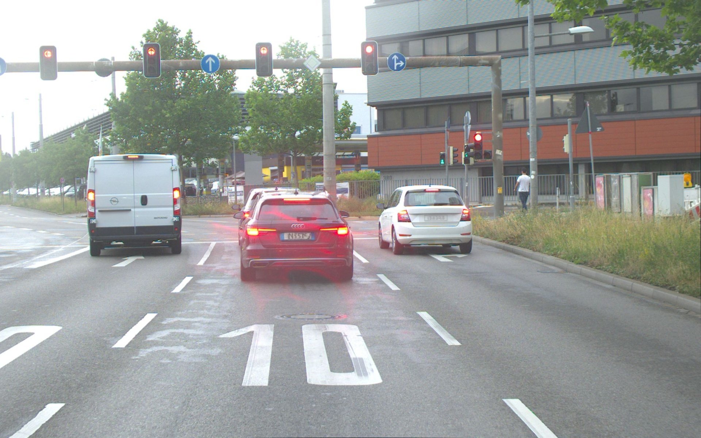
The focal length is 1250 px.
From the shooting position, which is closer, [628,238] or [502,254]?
[628,238]

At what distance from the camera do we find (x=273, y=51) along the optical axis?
3848 centimetres

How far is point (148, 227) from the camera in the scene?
27.3 meters

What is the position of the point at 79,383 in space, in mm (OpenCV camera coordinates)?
(-2085, 1298, 9697)

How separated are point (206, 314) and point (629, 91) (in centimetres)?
6280

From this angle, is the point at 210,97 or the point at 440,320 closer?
the point at 440,320

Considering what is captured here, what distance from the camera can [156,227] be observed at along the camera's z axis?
27354mm

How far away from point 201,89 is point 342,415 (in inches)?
2464

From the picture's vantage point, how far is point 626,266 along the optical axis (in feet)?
64.4

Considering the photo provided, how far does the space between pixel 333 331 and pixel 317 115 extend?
49265 millimetres

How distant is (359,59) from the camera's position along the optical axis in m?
38.9

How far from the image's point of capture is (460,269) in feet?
70.6

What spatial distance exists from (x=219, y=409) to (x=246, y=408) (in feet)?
0.60

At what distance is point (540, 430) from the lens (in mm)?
7893

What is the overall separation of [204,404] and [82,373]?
5.83 feet

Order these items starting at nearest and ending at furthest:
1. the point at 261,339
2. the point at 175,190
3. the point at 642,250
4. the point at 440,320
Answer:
the point at 261,339 < the point at 440,320 < the point at 642,250 < the point at 175,190

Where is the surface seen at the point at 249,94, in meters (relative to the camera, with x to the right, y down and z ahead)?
(-5.53, -6.68, 70.03)

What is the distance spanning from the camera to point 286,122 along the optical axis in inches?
2465

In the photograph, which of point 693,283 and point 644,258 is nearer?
point 693,283

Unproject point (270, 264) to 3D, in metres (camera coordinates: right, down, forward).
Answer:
(-1.19, 0.77, 19.18)

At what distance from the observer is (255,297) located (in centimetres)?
1666

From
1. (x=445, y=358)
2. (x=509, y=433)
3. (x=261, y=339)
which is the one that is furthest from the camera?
(x=261, y=339)

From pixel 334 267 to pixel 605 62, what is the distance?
5010cm
